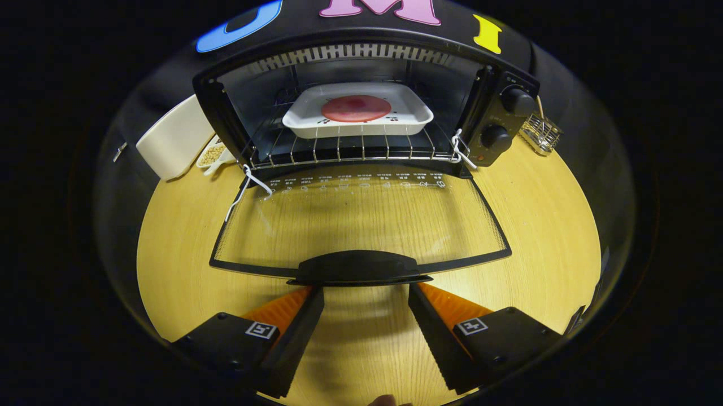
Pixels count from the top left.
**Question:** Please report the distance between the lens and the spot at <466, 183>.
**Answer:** Depth: 9.0 inches.

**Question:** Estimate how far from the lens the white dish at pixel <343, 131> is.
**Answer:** 6.5 inches.

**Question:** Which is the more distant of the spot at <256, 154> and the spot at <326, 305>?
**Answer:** That's the spot at <256, 154>.

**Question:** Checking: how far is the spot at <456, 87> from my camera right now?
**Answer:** That's 5.9 inches.

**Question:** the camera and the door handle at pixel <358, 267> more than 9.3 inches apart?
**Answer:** No

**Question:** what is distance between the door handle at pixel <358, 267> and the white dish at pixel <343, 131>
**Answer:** roughly 5.6 inches

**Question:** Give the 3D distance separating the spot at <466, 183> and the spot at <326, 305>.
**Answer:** ~9.6 inches

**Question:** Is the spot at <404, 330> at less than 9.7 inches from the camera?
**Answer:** Yes

